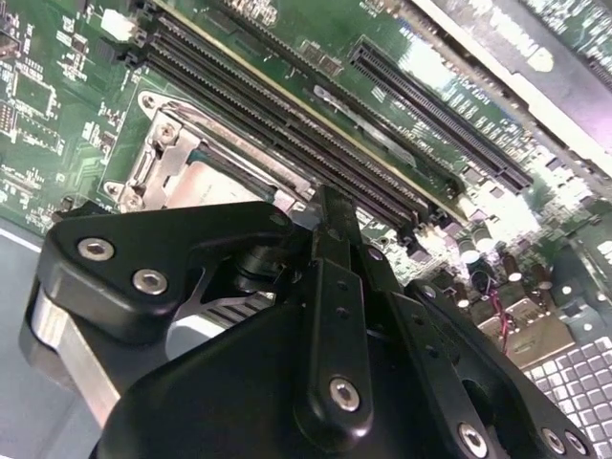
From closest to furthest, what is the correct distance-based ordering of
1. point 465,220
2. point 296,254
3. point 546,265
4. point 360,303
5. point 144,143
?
1. point 360,303
2. point 296,254
3. point 465,220
4. point 144,143
5. point 546,265

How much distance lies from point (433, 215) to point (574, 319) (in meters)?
0.086

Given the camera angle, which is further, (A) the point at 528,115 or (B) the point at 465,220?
(B) the point at 465,220

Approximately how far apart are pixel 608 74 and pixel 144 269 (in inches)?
6.44

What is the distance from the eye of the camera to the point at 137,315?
6.8 cm

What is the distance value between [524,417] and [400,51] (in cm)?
12.2

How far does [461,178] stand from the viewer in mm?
168

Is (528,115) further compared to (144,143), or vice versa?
(144,143)

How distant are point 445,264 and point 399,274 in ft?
0.080

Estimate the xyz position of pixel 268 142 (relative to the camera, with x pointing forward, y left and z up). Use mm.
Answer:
(164, 16, 36)

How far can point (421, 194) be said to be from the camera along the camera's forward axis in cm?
17.0

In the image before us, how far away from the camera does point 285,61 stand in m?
0.138

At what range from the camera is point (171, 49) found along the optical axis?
14.4 centimetres

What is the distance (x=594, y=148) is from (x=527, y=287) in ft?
0.419

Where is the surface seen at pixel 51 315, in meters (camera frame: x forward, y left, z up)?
(0.073, 0.050, -0.017)

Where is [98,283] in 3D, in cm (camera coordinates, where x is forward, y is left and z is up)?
(6.7, 3.7, -1.0)

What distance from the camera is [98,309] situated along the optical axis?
6.9cm

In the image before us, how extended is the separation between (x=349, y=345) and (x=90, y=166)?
0.170 metres

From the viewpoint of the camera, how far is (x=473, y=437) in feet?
0.217

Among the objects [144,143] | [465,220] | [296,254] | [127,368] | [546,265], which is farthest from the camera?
[546,265]

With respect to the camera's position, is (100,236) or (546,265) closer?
(100,236)

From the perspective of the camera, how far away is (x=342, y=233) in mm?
129

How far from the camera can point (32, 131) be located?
18.0 cm
